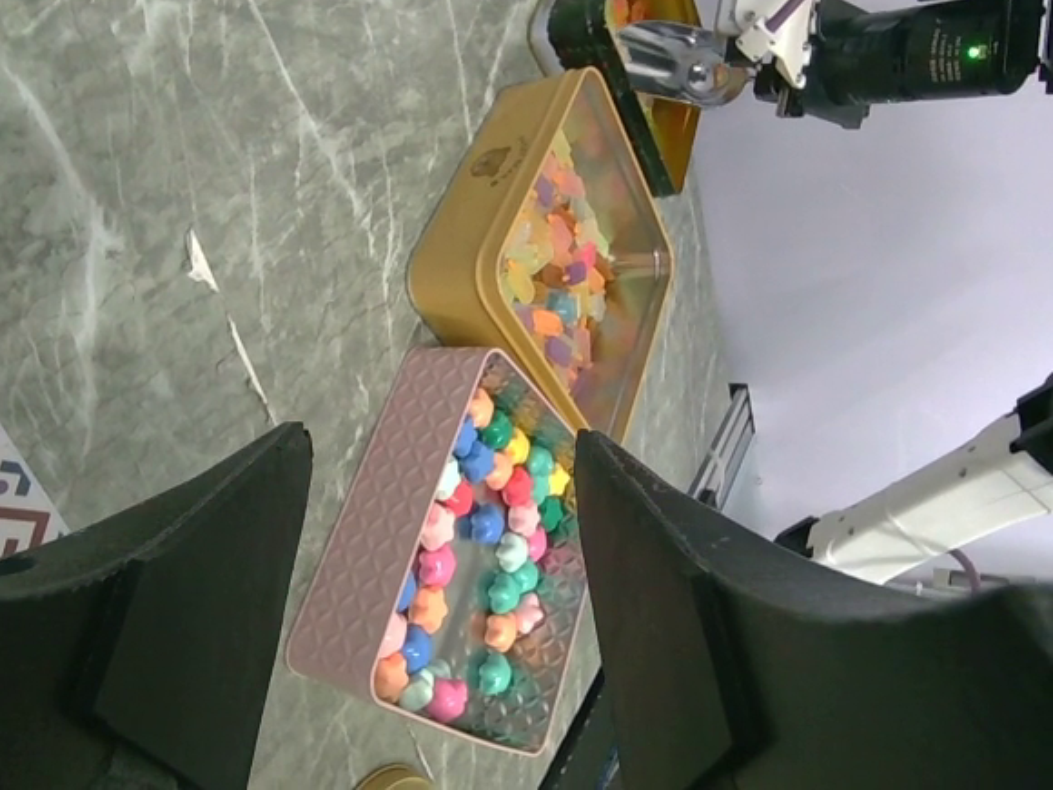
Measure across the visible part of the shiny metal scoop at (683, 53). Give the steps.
True size ≈ 5.6 cm
Edge pixels: (672, 98), (690, 26)
Apparent size = √((690 − 672)² + (98 − 26)²) = 74 px
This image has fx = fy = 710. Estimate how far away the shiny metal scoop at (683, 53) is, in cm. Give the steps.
Depth = focal length × true size ÷ apparent size = 710 × 5.6 ÷ 74 = 53.7 cm
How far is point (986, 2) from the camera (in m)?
0.397
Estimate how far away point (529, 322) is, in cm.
45.3
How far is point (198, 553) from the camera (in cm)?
8.9
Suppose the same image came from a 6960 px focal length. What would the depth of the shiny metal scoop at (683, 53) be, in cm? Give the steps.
Depth = focal length × true size ÷ apparent size = 6960 × 5.6 ÷ 74 = 526.7 cm
